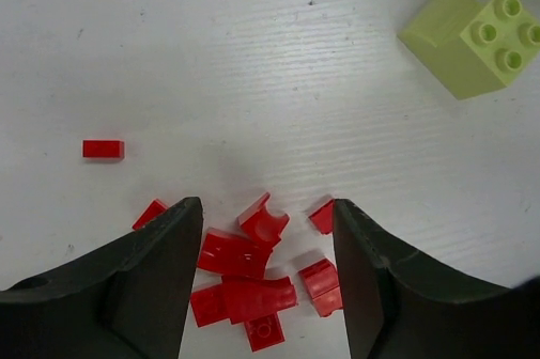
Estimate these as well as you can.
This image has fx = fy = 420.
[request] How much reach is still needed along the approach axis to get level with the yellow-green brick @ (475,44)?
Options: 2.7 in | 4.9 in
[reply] 2.7 in
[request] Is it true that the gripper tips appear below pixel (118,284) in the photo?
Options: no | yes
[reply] no
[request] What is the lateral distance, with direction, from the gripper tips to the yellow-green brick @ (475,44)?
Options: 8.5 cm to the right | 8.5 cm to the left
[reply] 8.5 cm to the right
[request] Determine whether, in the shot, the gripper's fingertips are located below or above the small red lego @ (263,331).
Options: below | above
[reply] above
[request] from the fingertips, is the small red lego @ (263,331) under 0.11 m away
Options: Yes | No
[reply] Yes
